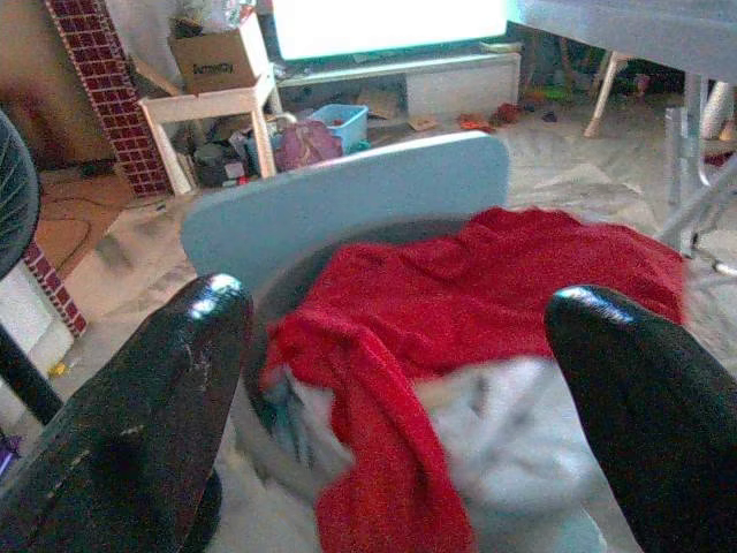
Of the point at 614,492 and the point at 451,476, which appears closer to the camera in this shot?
the point at 614,492

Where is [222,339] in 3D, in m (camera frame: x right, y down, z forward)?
(-0.026, 0.011, 0.082)

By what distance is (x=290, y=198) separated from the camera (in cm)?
44.9

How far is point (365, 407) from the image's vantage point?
236 mm

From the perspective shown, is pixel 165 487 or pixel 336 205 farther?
pixel 336 205

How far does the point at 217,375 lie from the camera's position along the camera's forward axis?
80mm

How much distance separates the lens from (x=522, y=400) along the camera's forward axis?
0.246 m

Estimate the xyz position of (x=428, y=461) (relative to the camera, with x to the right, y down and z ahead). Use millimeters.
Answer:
(27, 85, 215)

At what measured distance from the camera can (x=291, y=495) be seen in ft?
0.788

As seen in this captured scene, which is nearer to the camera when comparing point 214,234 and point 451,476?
point 451,476

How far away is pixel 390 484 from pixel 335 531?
0.036 meters

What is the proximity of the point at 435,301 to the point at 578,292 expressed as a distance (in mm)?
230

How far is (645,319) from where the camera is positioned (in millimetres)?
76

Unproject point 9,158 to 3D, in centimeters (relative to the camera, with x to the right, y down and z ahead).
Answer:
(-33.7, -11.3, 43.0)

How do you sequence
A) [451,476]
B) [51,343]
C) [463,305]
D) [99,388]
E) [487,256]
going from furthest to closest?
1. [51,343]
2. [487,256]
3. [463,305]
4. [451,476]
5. [99,388]

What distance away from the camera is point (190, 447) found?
71 millimetres

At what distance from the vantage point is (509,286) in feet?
1.176

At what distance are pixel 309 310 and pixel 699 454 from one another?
0.815 feet

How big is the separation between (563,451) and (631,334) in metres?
0.165

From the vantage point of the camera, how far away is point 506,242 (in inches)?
15.25

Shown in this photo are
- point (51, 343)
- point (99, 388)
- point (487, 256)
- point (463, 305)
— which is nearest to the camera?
point (99, 388)

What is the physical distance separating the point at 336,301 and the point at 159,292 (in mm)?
1147

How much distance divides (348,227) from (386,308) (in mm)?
167
